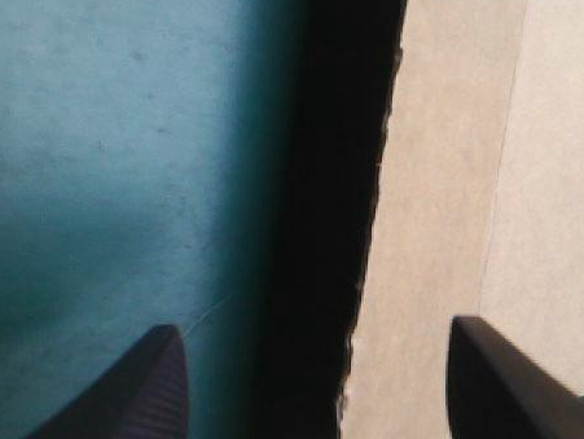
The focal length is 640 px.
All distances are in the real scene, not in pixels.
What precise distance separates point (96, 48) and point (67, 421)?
0.09m

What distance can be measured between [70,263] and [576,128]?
21.1cm

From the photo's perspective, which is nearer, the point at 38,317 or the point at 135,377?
the point at 135,377

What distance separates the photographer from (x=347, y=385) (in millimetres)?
168

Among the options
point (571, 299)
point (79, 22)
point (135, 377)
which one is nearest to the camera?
point (135, 377)

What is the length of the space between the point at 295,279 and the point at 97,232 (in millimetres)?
63

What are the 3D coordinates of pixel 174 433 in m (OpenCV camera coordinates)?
(-0.020, 0.036, 0.109)

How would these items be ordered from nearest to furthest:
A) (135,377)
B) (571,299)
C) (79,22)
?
(135,377)
(79,22)
(571,299)

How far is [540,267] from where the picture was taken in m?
0.27

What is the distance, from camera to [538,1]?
23.5 centimetres

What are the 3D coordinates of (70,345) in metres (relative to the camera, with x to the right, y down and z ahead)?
(-0.053, 0.030, 0.157)

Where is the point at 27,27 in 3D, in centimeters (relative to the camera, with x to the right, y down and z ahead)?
(-5.6, -4.1, 13.8)

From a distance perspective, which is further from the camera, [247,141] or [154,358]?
[247,141]

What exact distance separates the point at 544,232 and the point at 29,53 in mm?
209

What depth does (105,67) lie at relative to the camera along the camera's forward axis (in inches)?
5.89

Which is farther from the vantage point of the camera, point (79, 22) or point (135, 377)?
point (79, 22)

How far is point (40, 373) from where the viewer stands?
154 millimetres

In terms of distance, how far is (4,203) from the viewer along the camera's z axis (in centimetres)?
14.2

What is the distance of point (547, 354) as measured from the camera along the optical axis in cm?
28.4

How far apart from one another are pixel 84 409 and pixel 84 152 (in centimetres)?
7.7

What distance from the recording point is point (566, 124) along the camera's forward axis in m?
0.26

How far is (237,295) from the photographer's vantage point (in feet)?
0.60

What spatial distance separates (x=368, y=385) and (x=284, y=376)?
0.102 ft
